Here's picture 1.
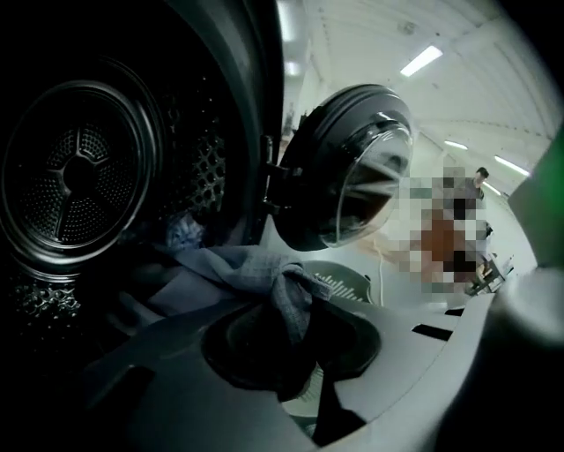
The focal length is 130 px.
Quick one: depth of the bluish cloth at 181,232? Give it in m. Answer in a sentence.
In camera coordinates, the bluish cloth at 181,232 has a depth of 0.254m.
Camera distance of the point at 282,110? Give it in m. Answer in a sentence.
The depth of the point at 282,110 is 0.136m.
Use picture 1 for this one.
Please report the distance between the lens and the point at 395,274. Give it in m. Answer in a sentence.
Along the camera's viewing axis, the point at 395,274 is 0.716m out.
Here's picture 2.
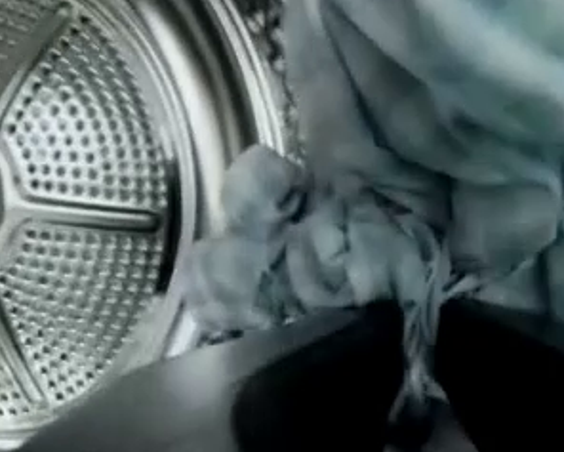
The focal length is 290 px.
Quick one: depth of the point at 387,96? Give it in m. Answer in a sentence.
From the viewpoint of this photo, the point at 387,96 is 0.074m away.
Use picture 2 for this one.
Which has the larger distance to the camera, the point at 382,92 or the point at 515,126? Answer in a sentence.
Of the point at 382,92 and the point at 515,126, the one sitting further away is the point at 382,92.
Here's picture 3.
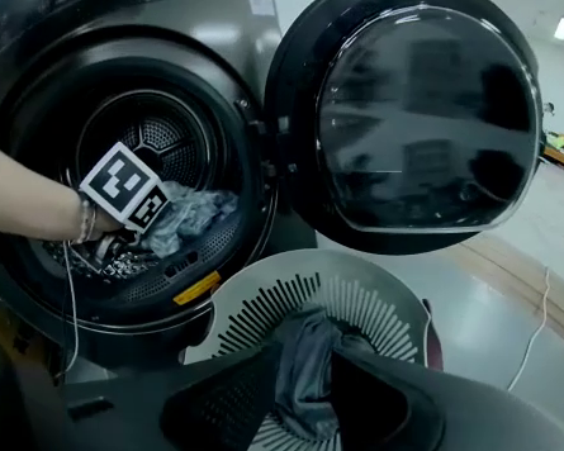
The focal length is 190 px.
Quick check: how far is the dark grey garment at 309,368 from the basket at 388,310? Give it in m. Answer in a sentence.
The direct distance between the dark grey garment at 309,368 and the basket at 388,310 works out to 0.183m.
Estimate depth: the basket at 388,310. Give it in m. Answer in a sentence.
The picture puts the basket at 388,310 at a depth of 0.279m.
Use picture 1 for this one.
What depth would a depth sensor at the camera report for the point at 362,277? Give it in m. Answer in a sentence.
The depth of the point at 362,277 is 0.315m.
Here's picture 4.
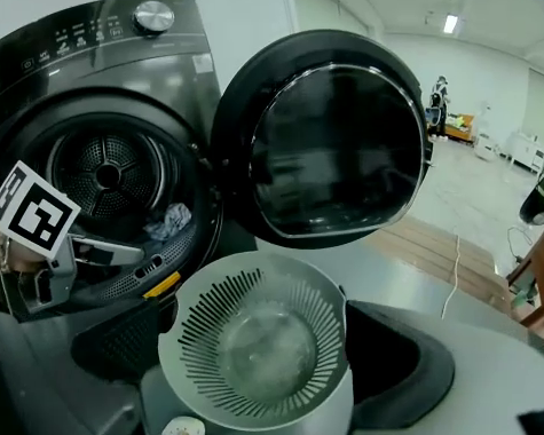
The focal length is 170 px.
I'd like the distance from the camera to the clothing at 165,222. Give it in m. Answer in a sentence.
The depth at the clothing at 165,222 is 0.469m.
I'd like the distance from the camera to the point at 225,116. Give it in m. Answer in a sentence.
The camera sees the point at 225,116 at a depth of 0.245m.
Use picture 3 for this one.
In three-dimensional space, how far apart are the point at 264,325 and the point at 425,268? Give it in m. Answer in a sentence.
Measured in 3D, the distance from the point at 264,325 to the point at 425,268 is 0.578m.
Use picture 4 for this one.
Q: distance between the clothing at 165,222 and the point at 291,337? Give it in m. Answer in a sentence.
Taking depth into account, the clothing at 165,222 and the point at 291,337 are 0.534m apart.
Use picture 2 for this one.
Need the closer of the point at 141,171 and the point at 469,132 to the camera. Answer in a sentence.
Comparing the point at 141,171 with the point at 469,132, the nearer to the camera is the point at 469,132.
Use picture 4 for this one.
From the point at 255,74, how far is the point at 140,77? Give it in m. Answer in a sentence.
A straight line from the point at 255,74 to the point at 140,77 would be 0.178m long.
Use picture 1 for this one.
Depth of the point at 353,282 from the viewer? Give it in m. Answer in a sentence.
The depth at the point at 353,282 is 0.339m.
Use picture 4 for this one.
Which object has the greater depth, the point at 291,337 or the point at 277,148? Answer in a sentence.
Of the two, the point at 291,337 and the point at 277,148, the farther is the point at 291,337.
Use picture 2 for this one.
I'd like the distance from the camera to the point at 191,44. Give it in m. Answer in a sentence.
The distance between the lens and the point at 191,44 is 0.253m.
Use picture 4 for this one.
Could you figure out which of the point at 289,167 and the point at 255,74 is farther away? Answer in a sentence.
Seen from the camera, of the point at 289,167 and the point at 255,74 the further one is the point at 289,167.
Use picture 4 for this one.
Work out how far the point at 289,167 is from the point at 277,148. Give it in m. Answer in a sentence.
Measured in 3D, the distance from the point at 289,167 to the point at 277,148 is 0.039m.
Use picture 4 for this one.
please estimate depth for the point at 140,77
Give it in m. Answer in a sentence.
The point at 140,77 has a depth from the camera of 0.171m.
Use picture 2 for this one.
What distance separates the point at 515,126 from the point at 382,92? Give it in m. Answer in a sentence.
The point at 515,126 and the point at 382,92 are 0.040m apart.
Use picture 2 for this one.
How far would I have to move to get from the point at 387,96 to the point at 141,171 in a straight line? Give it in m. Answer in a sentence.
The estimated distance from the point at 141,171 to the point at 387,96 is 0.259m.
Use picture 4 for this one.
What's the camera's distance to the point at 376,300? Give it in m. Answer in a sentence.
The point at 376,300 lies at roughly 0.535m from the camera.
